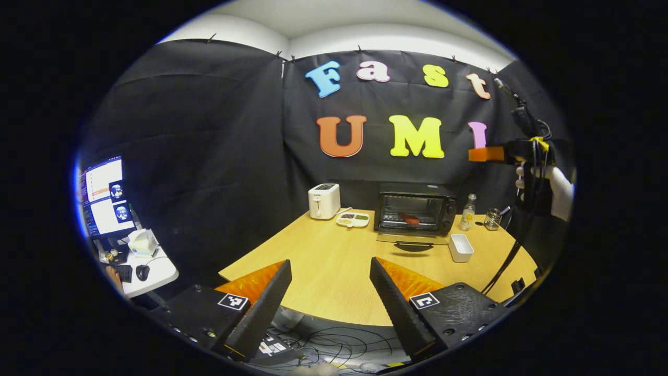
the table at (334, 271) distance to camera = 16.9 inches.
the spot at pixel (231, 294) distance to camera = 2.8 inches.
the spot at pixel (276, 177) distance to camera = 39.5 inches.
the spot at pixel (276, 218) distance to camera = 40.9 inches.
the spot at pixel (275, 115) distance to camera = 35.8 inches.
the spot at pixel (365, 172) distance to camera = 38.7 inches.
